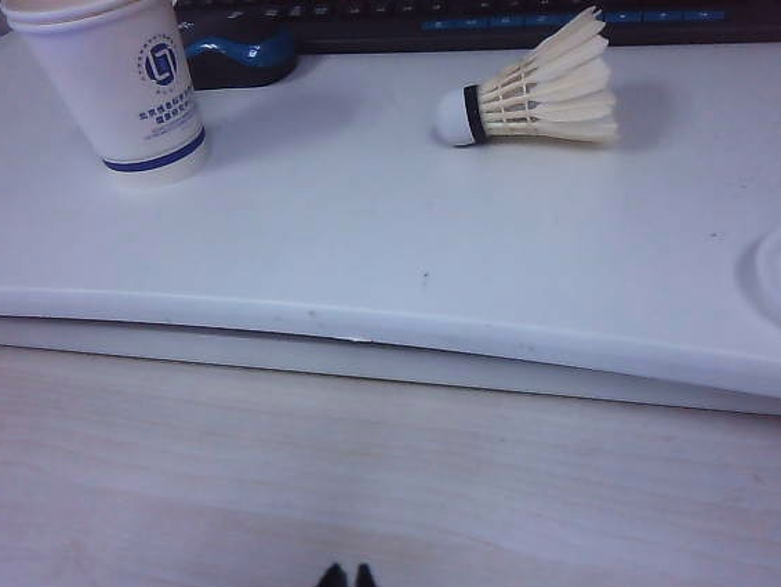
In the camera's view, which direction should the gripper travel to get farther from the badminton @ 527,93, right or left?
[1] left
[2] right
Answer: 1
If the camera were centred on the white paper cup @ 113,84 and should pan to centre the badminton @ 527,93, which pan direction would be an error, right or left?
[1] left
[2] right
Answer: 1
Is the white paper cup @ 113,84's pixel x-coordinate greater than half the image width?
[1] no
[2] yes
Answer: 1
